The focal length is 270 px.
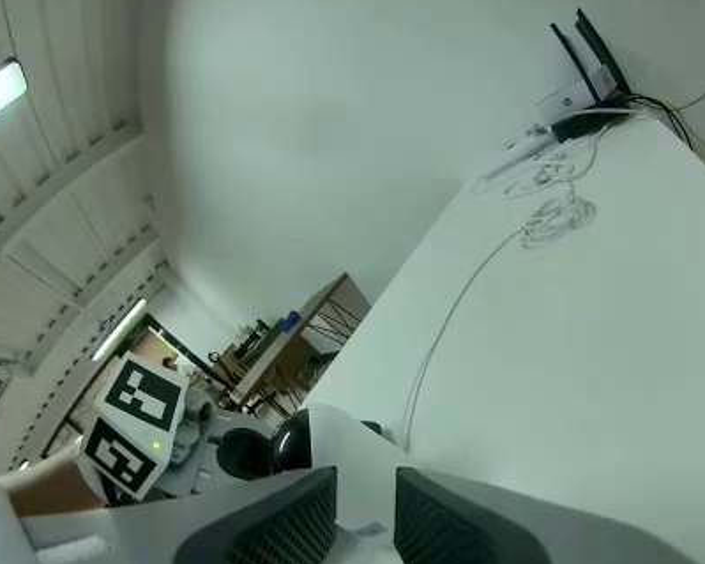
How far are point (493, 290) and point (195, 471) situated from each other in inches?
13.76

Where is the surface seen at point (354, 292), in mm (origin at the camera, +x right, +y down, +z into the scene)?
(10, 66, 1719)

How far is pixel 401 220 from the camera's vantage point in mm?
1194

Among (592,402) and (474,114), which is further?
(474,114)

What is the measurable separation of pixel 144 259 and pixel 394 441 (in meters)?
4.349

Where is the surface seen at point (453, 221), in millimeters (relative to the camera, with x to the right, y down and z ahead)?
(250, -157, 654)

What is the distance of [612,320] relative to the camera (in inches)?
5.65

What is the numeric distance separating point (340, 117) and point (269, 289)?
1702mm

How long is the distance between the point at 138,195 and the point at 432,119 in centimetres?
308.5

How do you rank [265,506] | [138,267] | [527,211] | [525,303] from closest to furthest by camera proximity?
[265,506], [525,303], [527,211], [138,267]

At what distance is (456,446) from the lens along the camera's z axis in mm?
167

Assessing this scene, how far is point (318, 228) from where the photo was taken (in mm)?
1535

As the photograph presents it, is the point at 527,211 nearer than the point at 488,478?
No

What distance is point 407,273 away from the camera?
0.608 m

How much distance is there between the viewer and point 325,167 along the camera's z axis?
122.9 cm

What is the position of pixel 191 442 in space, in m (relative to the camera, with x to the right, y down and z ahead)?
(-0.130, 0.120, 0.169)

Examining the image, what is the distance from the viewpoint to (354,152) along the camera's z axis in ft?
3.617

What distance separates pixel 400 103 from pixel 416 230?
52.0cm

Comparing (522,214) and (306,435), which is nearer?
(306,435)

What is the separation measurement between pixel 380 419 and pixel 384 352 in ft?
0.434

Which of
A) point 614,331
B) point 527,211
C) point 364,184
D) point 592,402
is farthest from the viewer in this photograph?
point 364,184

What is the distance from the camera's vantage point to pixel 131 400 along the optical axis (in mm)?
147

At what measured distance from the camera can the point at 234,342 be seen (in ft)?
13.916
